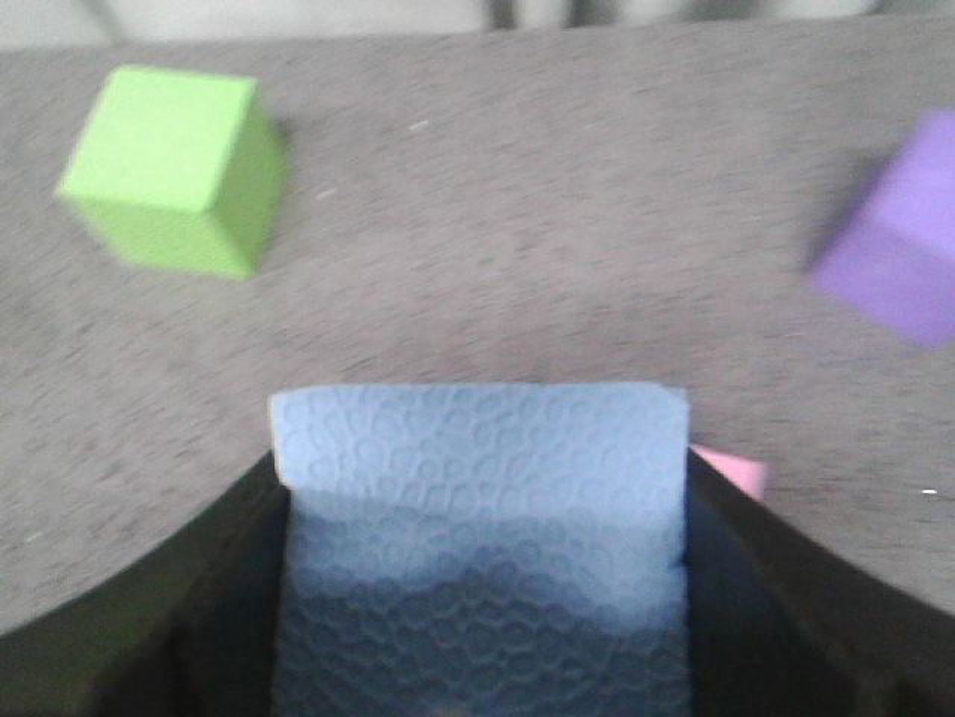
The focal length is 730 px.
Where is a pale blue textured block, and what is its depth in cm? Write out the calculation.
Pixel: (485, 548)
Edge pixels: (286, 551), (681, 549)
Apparent size = sqrt((681 - 286)^2 + (551 - 549)^2) = 395 px
Actual size ≈ 5.3 cm
Depth = focal length * actual size / apparent size = 730 * 5.3 / 395 = 9.8 cm
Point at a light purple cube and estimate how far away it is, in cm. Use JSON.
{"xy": [887, 262], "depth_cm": 28.9}
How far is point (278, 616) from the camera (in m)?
0.097
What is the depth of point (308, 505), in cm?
10.0
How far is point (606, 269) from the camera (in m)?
0.337
